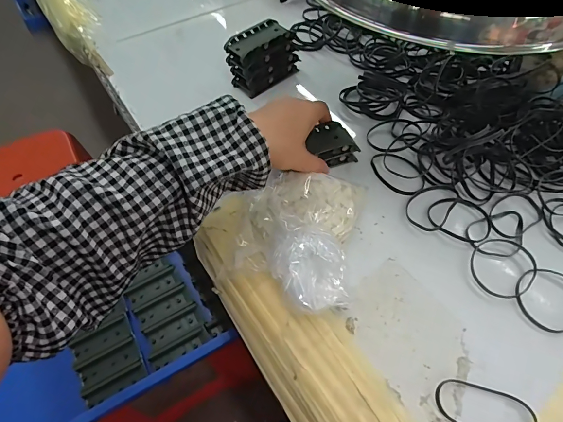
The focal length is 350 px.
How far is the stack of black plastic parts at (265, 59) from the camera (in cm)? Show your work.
Edge pixels: (230, 69), (294, 38)
Physical size: about 10.1 cm
Apparent size = sqrt((294 - 230)^2 + (69 - 38)^2) = 71 px
Distance from the camera = focal length * physical size / apparent size = 350 * 10.1 / 71 = 49.8 cm
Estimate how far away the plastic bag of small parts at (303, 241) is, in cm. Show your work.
Edge pixels: (323, 174), (301, 309)
Physical size: about 13.3 cm
Apparent size = sqrt((323 - 301)^2 + (309 - 174)^2) = 137 px
Distance from the camera = focal length * physical size / apparent size = 350 * 13.3 / 137 = 34.0 cm
